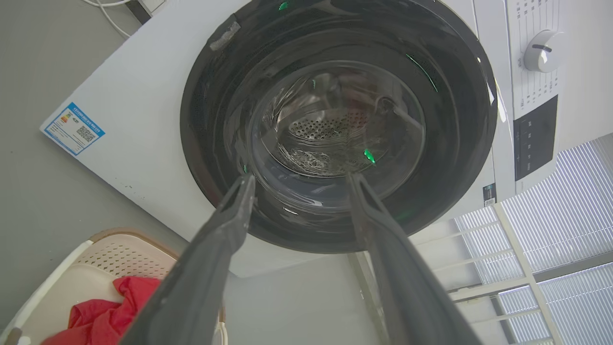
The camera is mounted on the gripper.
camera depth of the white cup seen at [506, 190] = White cup not visible
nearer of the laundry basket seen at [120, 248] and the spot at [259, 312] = The laundry basket seen at [120, 248]
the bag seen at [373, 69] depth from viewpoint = Bag not visible
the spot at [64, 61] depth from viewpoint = 540 mm
